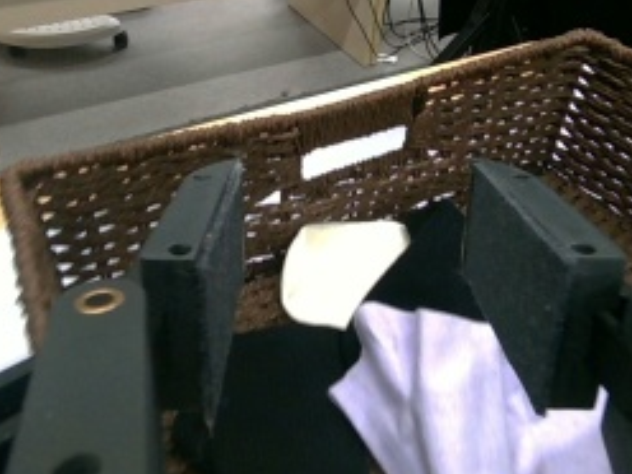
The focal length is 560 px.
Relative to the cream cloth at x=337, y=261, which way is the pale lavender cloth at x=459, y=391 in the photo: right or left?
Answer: Right.
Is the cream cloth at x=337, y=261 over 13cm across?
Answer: No.
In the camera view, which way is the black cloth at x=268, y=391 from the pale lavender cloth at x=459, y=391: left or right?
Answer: Left.
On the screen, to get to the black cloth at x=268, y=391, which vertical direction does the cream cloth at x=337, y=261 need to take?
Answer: Down.
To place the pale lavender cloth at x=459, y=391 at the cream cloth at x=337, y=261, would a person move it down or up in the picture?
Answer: Up.
